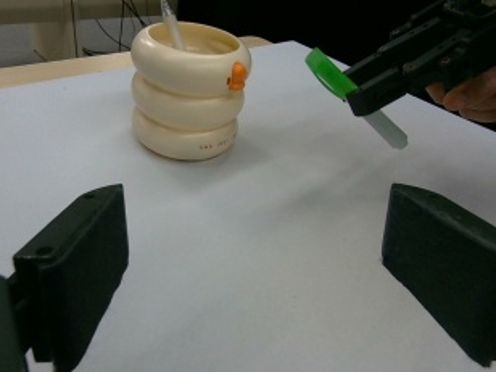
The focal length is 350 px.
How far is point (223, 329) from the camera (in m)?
0.205
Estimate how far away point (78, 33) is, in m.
1.620
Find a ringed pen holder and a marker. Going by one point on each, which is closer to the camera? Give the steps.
Ringed pen holder: at (189, 78), depth ≈ 26.6 cm
Marker: at (168, 13), depth ≈ 30.5 cm
Depths: 26.6 < 30.5
Closer: ringed pen holder
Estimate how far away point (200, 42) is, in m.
0.334
